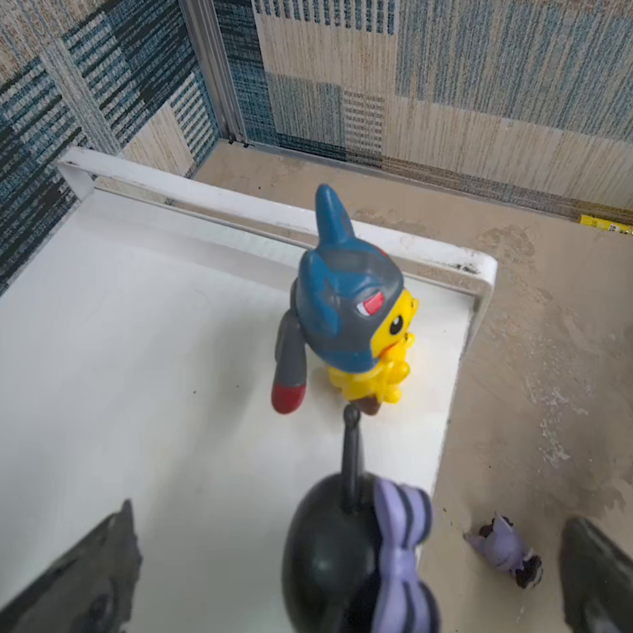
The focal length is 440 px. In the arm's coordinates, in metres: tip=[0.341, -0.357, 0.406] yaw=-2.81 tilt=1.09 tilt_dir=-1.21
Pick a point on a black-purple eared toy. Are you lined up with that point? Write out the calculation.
Black-purple eared toy: at (331, 577)
Spot straight below the gripper: (346, 544)
Error right in the image ≈ -0.003 m
Error up in the image ≈ -0.005 m
Image right, in the arm's axes = (cos(yaw), sin(yaw)) = (cos(-2.81), sin(-2.81)) = (-0.946, -0.326)
Image up, in the arm's axes = (-sin(yaw), cos(yaw)) = (0.326, -0.946)
Move = error right · image right + error up · image up = -0.003 · (-0.946, -0.326) + (-0.005) · (0.326, -0.946) = (0.001, 0.006) m
New position = tip + move = (0.341, -0.357) + (0.001, 0.006) = (0.342, -0.351) m
Distance to move = √(0.001² + 0.006²) = 0.006 m
Lined up (within 0.02 m)? 0.006 < 0.02, so yes
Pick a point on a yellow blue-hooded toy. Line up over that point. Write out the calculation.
Yellow blue-hooded toy: at (353, 324)
Spot straight below the gripper: (346, 544)
Error right in the image ≈ 0.003 m
Error up in the image ≈ 0.051 m
Image right, in the arm's axes = (cos(yaw), sin(yaw)) = (cos(-2.81), sin(-2.81)) = (-0.946, -0.326)
Image up, in the arm's axes = (-sin(yaw), cos(yaw)) = (0.326, -0.946)
Move = error right · image right + error up · image up = 0.003 · (-0.946, -0.326) + 0.051 · (0.326, -0.946) = (0.014, -0.049) m
New position = tip + move = (0.341, -0.357) + (0.014, -0.049) = (0.355, -0.406) m
Distance to move = √(0.014² + (-0.049)²) = 0.051 m
Lined up before the move (within 0.02 m)? 0.051 ≥ 0.02, so no
